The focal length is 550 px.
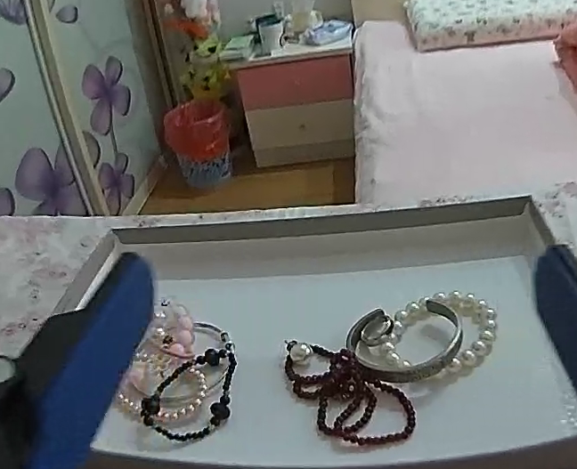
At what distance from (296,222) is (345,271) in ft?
0.167

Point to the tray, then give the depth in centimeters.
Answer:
[328,230], 40.0 centimeters

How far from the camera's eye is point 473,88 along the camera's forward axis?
4.584ft

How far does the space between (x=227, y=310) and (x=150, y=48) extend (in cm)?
210.7

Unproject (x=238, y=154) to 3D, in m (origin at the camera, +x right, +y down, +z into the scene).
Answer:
(-0.212, -0.332, 2.288)

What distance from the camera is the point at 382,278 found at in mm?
378

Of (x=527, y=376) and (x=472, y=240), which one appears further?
(x=472, y=240)

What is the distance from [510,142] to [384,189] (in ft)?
1.043

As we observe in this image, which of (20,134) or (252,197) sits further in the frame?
(252,197)

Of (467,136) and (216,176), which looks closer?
(467,136)

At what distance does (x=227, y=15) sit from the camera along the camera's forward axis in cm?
220.1

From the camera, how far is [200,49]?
2093 mm

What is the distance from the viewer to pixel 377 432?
0.274m

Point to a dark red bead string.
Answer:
(346, 394)

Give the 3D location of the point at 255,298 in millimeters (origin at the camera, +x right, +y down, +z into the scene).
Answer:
(-24, 46, 386)

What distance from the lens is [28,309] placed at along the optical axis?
1.355 feet

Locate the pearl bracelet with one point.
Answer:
(471, 332)

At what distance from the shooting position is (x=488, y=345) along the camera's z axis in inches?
11.87

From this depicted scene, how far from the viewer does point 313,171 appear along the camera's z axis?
82.87 inches

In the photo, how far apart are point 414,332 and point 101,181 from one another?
167.6cm
